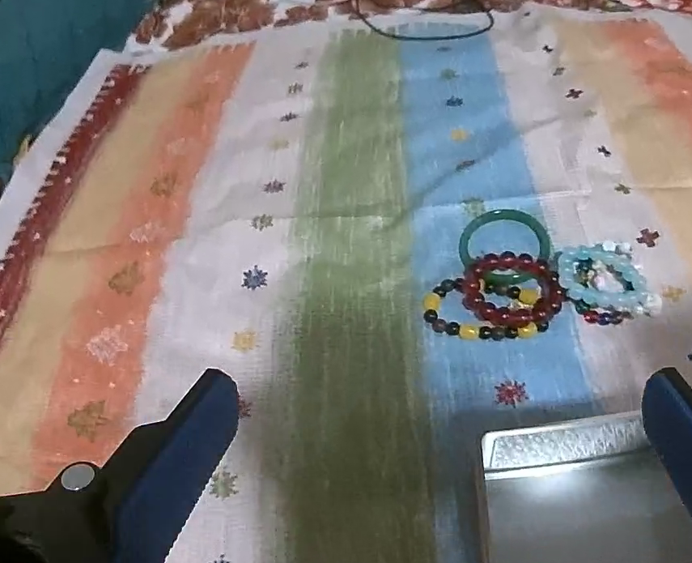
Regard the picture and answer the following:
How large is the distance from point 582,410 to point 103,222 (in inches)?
19.00

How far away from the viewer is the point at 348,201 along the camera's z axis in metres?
0.449

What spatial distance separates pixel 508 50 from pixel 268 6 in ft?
1.411

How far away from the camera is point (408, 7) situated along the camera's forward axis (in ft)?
2.312

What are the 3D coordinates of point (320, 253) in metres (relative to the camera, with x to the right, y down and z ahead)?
(-0.022, -0.023, 0.414)

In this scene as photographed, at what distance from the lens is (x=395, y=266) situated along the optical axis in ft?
1.293

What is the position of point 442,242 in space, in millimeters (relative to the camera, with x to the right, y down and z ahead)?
(79, -32, 401)

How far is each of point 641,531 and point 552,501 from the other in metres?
0.059

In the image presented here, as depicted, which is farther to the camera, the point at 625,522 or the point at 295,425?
the point at 295,425

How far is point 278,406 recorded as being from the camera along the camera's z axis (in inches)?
13.07

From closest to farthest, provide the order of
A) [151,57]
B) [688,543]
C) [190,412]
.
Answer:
[190,412]
[688,543]
[151,57]

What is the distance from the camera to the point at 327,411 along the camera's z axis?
0.324 meters

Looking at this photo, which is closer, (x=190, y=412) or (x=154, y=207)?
(x=190, y=412)

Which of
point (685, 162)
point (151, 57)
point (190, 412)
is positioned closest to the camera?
point (190, 412)

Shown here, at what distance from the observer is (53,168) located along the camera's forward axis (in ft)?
1.915

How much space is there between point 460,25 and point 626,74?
0.252 metres

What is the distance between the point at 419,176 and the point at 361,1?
0.453m

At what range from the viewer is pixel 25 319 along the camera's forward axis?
16.67 inches

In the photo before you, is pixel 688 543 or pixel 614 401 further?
pixel 614 401

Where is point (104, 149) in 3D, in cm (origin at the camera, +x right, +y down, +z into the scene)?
(-32.4, -16.1, 58.5)

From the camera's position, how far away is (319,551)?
0.263 metres

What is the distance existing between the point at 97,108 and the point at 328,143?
0.419 metres

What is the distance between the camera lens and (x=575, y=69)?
0.531 metres
